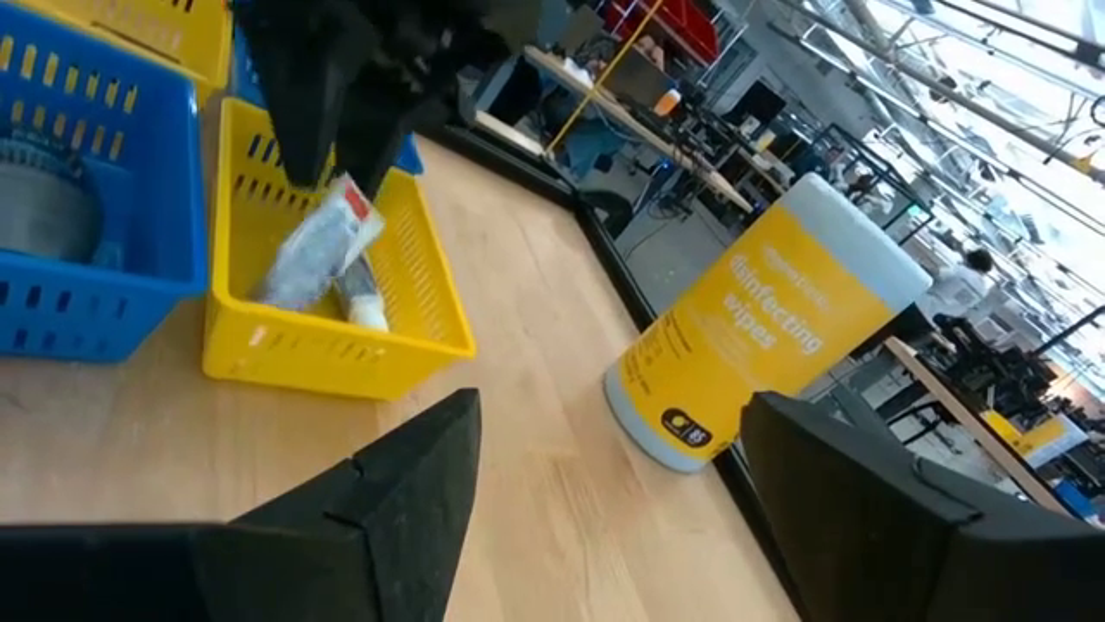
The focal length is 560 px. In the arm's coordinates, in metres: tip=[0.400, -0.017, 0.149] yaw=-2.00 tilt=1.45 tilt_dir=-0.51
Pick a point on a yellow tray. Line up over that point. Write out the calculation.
Yellow tray: at (270, 346)
Where the gripper would land: below the picture
Gap right in the picture ≈ -0.072 m
Gap up in the picture ≈ 0.097 m
Picture right, in the arm's axes = (cos(yaw), sin(yaw)) = (cos(-2.00), sin(-2.00)) = (-0.416, -0.909)
Picture up, in the arm's axes = (-sin(yaw), cos(yaw)) = (0.909, -0.416)
Move = gap right × picture right + gap up × picture up = -0.072 × (-0.416, -0.909) + 0.097 × (0.909, -0.416) = (0.118, 0.025) m
Goal = tip + move = (0.400, -0.017) + (0.118, 0.025) = (0.518, 0.008) m
Distance to move = √(0.118² + 0.025²) = 0.121 m
Lined up already (within 0.02 m)? 0.121 ≥ 0.02, so no
